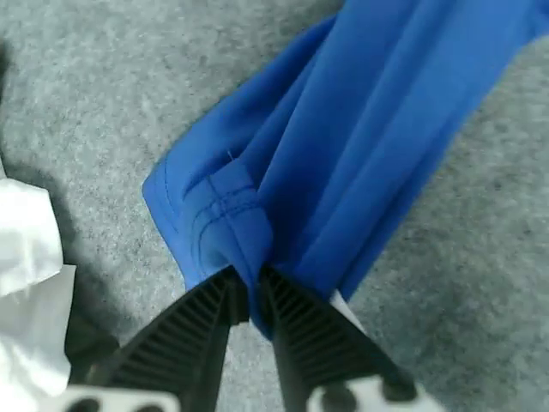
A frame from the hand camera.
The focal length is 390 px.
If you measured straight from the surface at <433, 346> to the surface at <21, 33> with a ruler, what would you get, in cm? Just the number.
27.0
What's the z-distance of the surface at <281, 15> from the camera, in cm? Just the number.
18.6
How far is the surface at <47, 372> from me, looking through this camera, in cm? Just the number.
17.2
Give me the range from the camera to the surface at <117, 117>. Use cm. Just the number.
20.4
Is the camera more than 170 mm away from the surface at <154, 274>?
yes
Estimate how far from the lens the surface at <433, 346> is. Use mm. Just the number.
200
